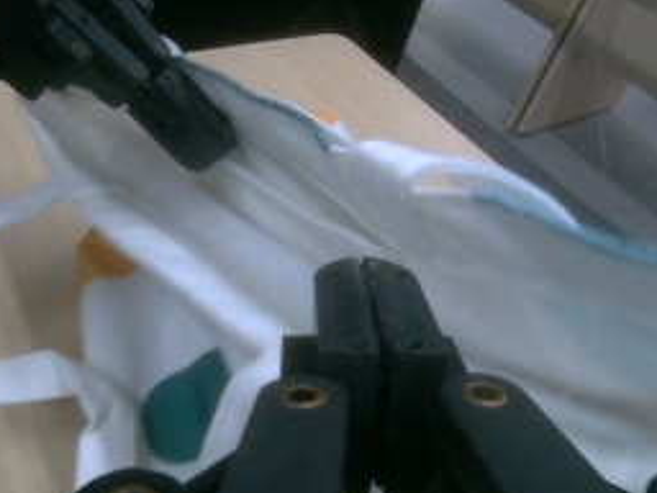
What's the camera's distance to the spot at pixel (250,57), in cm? 62 cm
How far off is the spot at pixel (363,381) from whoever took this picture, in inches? 3 in
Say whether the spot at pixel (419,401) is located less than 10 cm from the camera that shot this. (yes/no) yes
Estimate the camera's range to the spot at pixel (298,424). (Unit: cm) 6 cm
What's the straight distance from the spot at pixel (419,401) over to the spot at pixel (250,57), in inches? 24 in
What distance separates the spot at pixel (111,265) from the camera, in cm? 29 cm
